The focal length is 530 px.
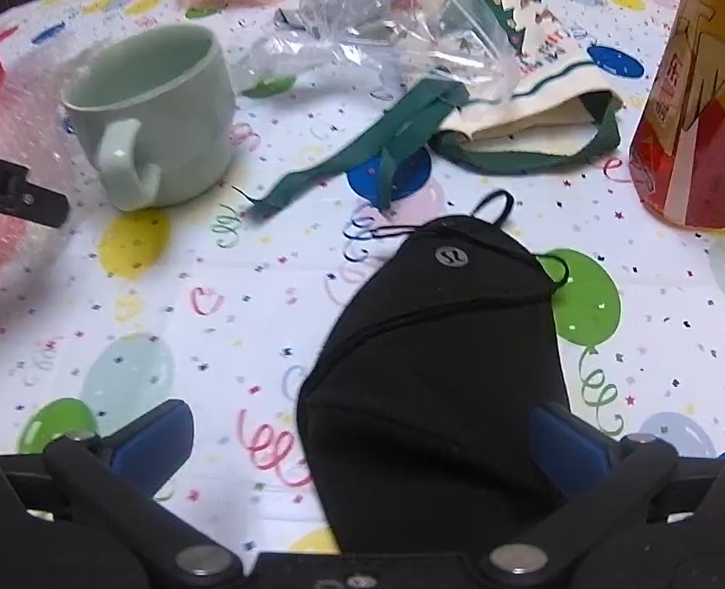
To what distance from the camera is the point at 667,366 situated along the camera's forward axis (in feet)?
0.643

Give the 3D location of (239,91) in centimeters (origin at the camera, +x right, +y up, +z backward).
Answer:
(-8.2, 13.5, -33.2)

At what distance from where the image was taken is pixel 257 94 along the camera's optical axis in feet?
1.081

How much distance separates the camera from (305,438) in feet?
0.595

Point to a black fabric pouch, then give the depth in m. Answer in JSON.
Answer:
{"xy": [438, 359], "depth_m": 0.179}

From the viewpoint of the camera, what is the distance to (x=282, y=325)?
0.721 ft

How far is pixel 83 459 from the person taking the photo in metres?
0.078

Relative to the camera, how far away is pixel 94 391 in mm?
203

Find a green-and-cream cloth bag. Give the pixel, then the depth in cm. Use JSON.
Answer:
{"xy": [519, 115], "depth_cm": 27.2}

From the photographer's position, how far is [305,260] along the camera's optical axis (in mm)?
240

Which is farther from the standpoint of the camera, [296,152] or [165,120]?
[296,152]

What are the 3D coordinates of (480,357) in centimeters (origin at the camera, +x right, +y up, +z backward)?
(4.1, -2.2, -18.1)

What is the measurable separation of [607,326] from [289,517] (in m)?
0.149

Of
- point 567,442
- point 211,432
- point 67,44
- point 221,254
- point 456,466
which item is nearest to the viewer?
point 567,442

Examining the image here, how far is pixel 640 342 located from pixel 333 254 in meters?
0.142

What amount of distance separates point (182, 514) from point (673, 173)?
25.9 centimetres

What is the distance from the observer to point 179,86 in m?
0.212

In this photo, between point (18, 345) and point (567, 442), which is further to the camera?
point (18, 345)

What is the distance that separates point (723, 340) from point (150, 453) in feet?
0.750
